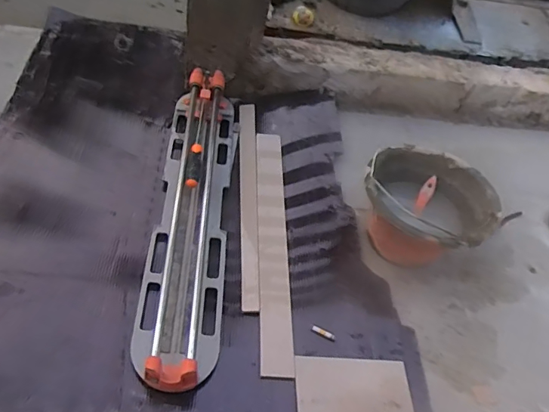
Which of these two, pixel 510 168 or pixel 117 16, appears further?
pixel 117 16

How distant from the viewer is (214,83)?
1.121 meters

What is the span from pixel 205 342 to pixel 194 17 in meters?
0.744

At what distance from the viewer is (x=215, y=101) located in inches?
43.00

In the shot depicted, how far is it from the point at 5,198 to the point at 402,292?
0.841m

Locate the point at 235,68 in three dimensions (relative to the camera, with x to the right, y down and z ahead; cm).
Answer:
(-10.1, -35.0, 118.2)

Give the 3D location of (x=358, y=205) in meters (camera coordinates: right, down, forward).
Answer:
(0.189, -0.001, 1.081)

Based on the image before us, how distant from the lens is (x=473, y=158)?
4.088 ft

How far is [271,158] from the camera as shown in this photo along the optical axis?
1.110 meters

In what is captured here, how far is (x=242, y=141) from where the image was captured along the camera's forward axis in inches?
44.13

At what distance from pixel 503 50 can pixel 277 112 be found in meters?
1.186

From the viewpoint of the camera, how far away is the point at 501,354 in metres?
0.895

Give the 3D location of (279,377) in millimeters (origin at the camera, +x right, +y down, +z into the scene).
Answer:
(7, 288, 779)

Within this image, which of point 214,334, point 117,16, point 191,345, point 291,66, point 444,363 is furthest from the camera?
point 117,16

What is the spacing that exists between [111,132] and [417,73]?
0.810m

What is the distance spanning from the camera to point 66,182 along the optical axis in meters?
1.012

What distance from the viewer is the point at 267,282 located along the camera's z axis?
0.892 metres

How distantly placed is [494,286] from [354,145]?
456mm

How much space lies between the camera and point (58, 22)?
129.5cm

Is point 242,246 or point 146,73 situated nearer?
point 242,246

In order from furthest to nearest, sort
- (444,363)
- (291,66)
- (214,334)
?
1. (291,66)
2. (444,363)
3. (214,334)

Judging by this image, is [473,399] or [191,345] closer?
[191,345]

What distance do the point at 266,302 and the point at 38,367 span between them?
0.400 meters
